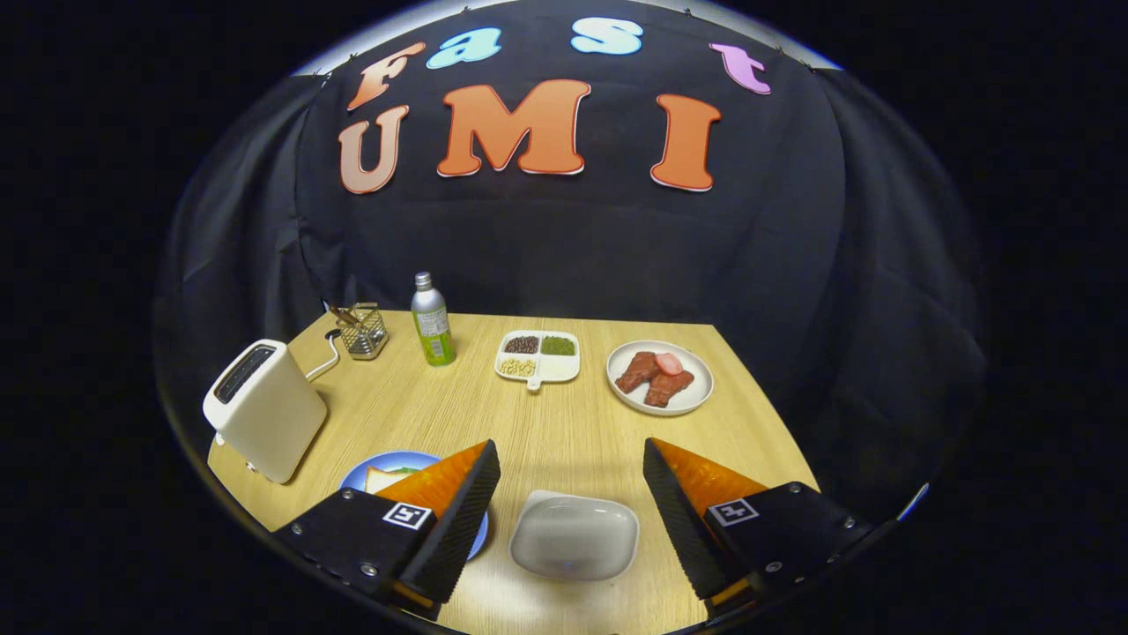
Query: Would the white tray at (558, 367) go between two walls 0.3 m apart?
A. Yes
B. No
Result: A
